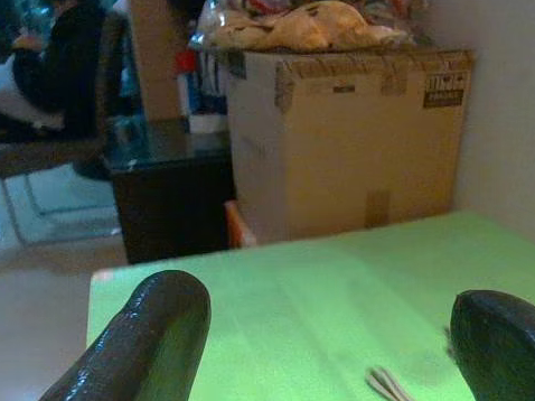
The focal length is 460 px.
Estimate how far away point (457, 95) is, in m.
0.72
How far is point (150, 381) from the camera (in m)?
0.07
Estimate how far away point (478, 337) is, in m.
0.09
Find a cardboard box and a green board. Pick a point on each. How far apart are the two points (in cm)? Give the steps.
Cardboard box: at (371, 110), depth ~ 67.1 cm
Green board: at (312, 311), depth ~ 51.6 cm
Difference in the image plane ~ 29.4 cm
Depth difference = 67.1 - 51.6 = 15.5 cm
Total distance = sqrt(difference in the image plane**2 + depth difference**2) = sqrt(29.4**2 + 15.5**2) = 33.2 cm
